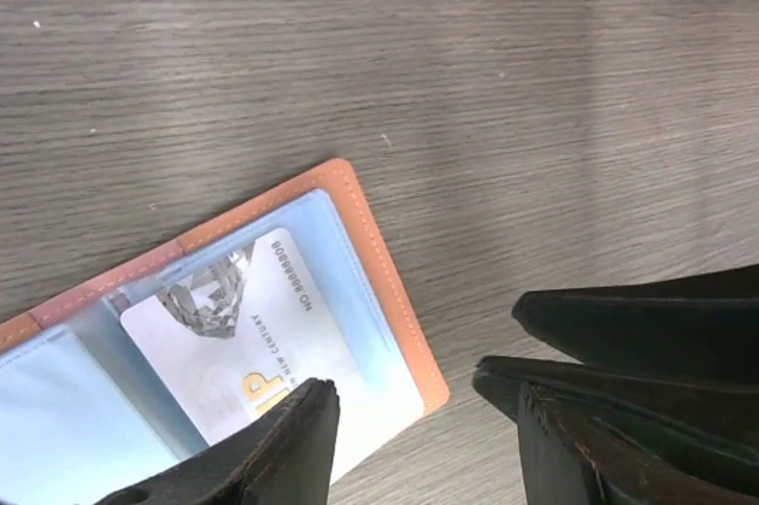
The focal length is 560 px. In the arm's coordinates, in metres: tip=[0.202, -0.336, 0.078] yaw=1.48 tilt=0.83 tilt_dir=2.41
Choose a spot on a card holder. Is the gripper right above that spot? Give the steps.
Card holder: at (101, 424)
Where the gripper would land: (341, 349)
Offset right in the image ≈ -0.074 m
Offset up in the image ≈ -0.012 m
Image right, in the arm's axes = (cos(yaw), sin(yaw)) = (cos(1.48), sin(1.48)) = (0.091, 0.996)
Image up, in the arm's axes = (-sin(yaw), cos(yaw)) = (-0.996, 0.091)
Move = offset right × image right + offset up × image up = -0.074 × (0.091, 0.996) + (-0.012) × (-0.996, 0.091) = (0.005, -0.075) m
Goal = tip + move = (0.202, -0.336) + (0.005, -0.075) = (0.207, -0.411) m
Distance to move = √(0.005² + (-0.075)²) = 0.075 m
Lined up (within 0.02 m)? 0.075 ≥ 0.02, so no
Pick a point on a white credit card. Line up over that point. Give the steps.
White credit card: at (233, 335)
Where the gripper would land: (341, 349)
Offset right in the image ≈ -0.036 m
Offset up in the image ≈ 0.010 m
Image right, in the arm's axes = (cos(yaw), sin(yaw)) = (cos(1.48), sin(1.48)) = (0.091, 0.996)
Image up, in the arm's axes = (-sin(yaw), cos(yaw)) = (-0.996, 0.091)
Move = offset right × image right + offset up × image up = -0.036 × (0.091, 0.996) + 0.010 × (-0.996, 0.091) = (-0.013, -0.035) m
Goal = tip + move = (0.202, -0.336) + (-0.013, -0.035) = (0.189, -0.371) m
Distance to move = √((-0.013)² + (-0.035)²) = 0.037 m
Lined up before moving (within 0.02 m)? 0.037 ≥ 0.02, so no
